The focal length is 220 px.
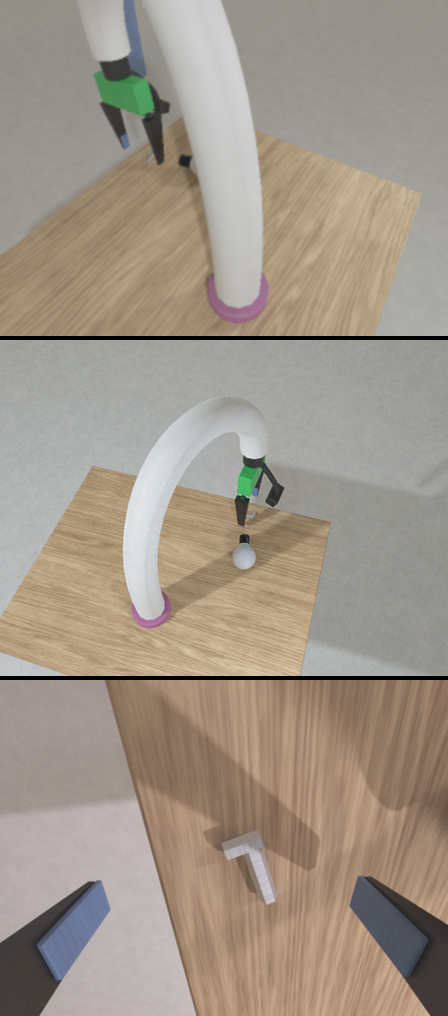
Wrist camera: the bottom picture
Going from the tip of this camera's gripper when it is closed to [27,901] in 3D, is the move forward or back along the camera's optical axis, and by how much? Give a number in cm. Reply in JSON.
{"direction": "forward", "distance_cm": 85.6}

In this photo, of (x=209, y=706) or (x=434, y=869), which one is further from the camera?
(x=434, y=869)

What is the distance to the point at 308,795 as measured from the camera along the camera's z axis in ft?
0.28

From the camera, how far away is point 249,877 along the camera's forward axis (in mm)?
101

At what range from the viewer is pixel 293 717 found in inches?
2.92

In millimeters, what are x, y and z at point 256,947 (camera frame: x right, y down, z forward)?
(18, 56, 122)

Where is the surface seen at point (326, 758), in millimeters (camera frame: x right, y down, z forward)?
(38, -33, 81)

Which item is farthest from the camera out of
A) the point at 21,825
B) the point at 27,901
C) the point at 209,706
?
the point at 27,901

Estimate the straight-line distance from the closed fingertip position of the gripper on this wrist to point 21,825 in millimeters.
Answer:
1045

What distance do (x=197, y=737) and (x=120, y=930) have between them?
120.8cm

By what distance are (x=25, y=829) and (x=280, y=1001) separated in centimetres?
104.5

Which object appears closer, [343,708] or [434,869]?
[343,708]

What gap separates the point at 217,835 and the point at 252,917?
0.05 metres

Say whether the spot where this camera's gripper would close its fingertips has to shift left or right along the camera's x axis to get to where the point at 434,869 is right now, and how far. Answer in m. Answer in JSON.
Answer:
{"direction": "right", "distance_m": 0.106}

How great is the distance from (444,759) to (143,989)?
1.59 metres

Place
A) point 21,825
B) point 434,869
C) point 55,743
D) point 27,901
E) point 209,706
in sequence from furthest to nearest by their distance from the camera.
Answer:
point 27,901 > point 21,825 > point 55,743 > point 434,869 > point 209,706

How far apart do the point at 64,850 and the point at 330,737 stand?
3.422 ft

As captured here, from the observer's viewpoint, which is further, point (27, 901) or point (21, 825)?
point (27, 901)

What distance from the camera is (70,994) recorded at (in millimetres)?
1237

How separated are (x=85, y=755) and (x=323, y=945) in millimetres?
885

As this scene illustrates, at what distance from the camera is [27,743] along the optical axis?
703mm

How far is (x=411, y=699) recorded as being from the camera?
2.99 inches

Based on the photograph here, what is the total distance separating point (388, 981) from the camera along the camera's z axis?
0.498ft

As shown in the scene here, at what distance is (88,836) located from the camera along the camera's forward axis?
85.7 centimetres

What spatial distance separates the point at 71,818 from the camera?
821 mm

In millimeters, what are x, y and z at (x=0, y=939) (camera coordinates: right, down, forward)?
(-1048, 430, 1021)

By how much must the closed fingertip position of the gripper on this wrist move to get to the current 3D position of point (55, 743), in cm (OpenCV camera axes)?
(-55.1, -36.2, 61.7)
